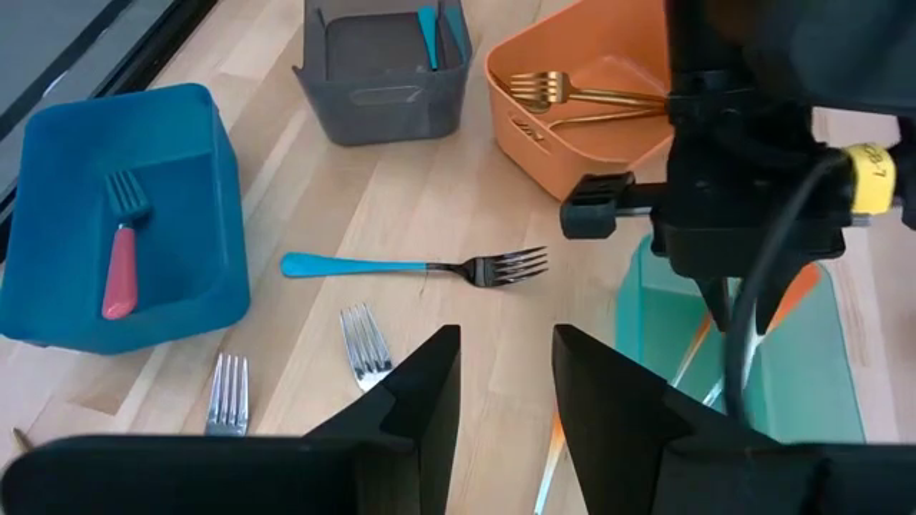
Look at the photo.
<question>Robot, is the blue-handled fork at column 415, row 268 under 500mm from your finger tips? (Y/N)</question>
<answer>Y</answer>
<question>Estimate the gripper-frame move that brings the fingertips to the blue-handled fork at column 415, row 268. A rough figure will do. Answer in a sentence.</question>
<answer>It's 47mm left, 71mm down and 238mm forward in the gripper's frame.</answer>
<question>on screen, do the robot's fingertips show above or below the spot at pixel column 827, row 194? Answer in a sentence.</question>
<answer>In the frame, the robot's fingertips are below the spot at pixel column 827, row 194.</answer>
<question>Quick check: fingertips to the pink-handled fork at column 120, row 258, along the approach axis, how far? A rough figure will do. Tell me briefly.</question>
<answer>Approx. 185mm.</answer>
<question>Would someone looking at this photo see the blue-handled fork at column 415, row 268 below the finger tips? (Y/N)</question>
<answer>N.</answer>
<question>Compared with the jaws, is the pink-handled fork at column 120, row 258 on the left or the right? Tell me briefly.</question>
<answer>Easy: left.</answer>
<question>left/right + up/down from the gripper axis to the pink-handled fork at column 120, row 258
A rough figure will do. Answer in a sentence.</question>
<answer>The alignment correction needed for the pink-handled fork at column 120, row 258 in the gripper's frame is 234mm left and 44mm down.</answer>
